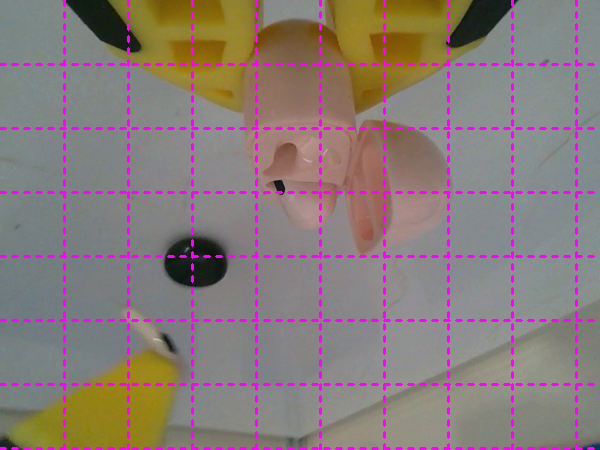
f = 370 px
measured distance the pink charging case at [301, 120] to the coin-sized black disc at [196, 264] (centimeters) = 24
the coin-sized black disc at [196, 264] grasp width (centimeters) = 5
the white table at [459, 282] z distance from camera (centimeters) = 38
